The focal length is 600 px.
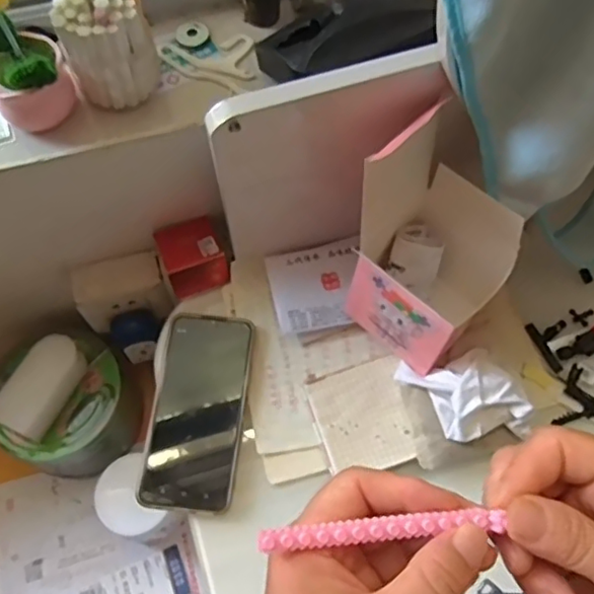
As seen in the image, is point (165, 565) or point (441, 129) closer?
point (441, 129)

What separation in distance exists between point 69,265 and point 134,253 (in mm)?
63

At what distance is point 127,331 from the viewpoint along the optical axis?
61.0cm

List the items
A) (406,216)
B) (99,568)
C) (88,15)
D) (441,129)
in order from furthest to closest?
1. (99,568)
2. (406,216)
3. (441,129)
4. (88,15)

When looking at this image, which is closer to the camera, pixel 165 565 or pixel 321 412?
pixel 321 412

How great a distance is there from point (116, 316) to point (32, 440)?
0.140m

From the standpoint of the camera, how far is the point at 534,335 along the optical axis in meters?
0.550

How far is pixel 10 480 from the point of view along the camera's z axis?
2.205ft

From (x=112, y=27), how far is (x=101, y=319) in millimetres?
305

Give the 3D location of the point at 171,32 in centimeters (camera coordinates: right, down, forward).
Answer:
(-10.0, -21.2, 47.4)

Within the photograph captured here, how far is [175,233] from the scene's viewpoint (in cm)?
55.6

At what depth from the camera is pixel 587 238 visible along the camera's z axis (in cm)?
53.0

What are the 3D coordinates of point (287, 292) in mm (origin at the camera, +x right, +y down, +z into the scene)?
(-9, -4, 544)

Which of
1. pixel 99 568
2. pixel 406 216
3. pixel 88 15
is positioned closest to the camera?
pixel 88 15

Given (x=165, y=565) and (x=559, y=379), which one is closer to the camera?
(x=559, y=379)

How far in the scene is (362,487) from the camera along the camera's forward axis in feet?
0.805

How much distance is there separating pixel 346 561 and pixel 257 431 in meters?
0.273

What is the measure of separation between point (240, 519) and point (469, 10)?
15.57 inches

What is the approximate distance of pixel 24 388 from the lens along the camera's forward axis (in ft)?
1.895

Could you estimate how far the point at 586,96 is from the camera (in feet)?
1.158

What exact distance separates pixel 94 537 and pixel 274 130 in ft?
1.527

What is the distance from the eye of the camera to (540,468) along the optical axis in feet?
0.805

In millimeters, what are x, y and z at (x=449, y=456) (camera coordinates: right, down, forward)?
(121, 127, 483)
